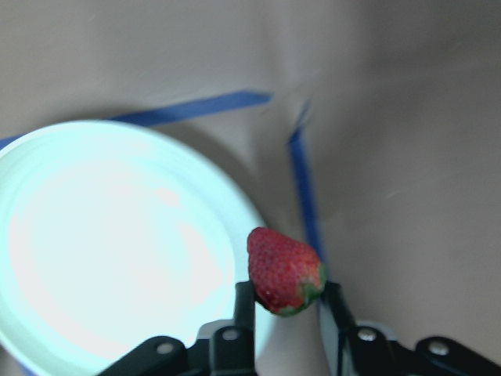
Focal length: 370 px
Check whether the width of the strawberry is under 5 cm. yes
